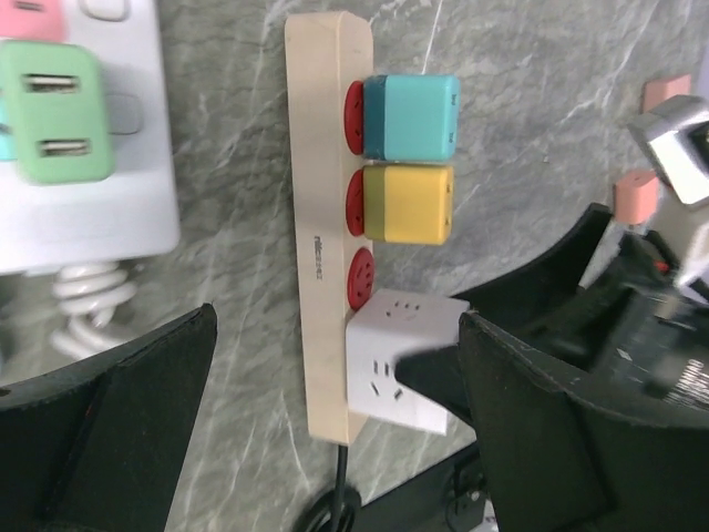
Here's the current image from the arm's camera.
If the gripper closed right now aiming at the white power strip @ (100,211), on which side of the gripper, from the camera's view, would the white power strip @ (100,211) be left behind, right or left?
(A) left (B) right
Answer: A
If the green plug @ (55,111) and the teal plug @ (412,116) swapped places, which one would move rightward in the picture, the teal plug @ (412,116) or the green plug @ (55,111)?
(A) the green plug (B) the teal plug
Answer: A
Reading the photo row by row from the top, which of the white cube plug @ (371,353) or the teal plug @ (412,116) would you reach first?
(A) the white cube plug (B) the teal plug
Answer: B
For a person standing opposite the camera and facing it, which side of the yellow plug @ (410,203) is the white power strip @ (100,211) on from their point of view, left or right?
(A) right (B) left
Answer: A
